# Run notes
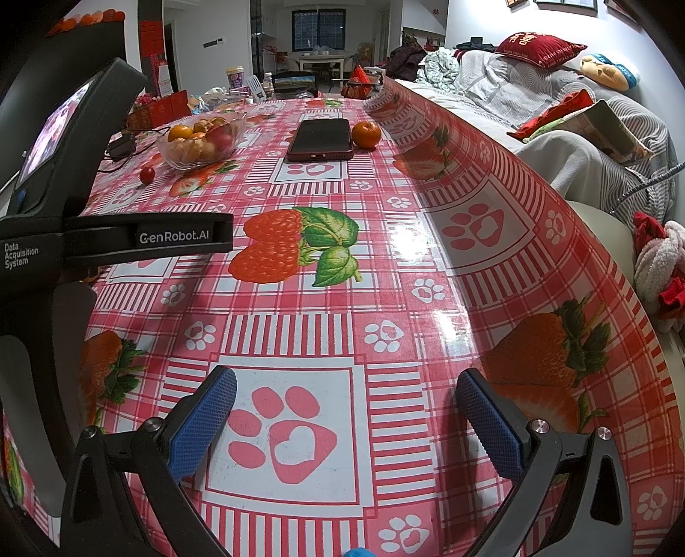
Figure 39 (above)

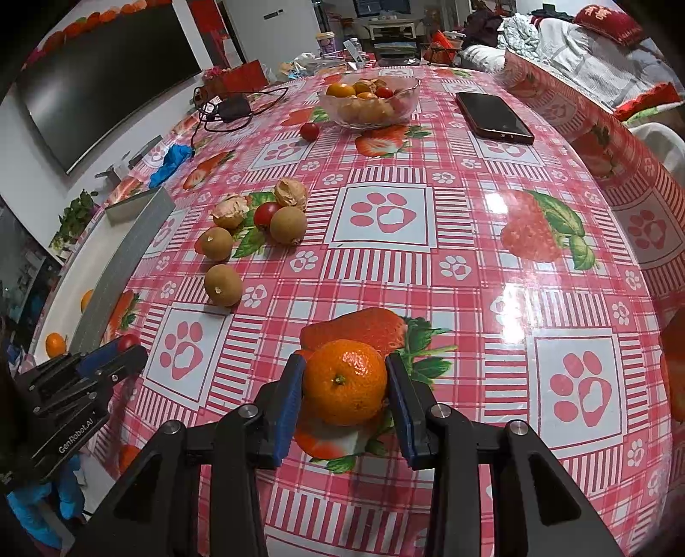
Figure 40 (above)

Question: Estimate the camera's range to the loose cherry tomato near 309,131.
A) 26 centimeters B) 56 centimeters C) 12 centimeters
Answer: A

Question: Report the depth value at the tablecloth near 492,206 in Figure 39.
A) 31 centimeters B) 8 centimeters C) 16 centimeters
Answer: C

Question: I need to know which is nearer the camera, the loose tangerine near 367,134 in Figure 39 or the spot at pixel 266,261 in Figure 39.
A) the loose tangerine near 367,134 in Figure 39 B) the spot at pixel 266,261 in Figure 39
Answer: B

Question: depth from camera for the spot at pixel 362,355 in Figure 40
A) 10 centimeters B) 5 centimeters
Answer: A

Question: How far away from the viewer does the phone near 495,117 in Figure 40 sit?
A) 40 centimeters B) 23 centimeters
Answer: B

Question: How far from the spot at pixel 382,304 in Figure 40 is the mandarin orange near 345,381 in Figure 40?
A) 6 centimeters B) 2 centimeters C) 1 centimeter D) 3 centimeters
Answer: A

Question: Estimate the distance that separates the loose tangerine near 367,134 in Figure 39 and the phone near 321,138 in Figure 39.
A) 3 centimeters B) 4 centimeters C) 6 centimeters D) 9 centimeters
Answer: C

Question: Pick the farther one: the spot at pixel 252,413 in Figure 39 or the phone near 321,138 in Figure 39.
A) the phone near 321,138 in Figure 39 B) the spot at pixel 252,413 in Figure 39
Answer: A

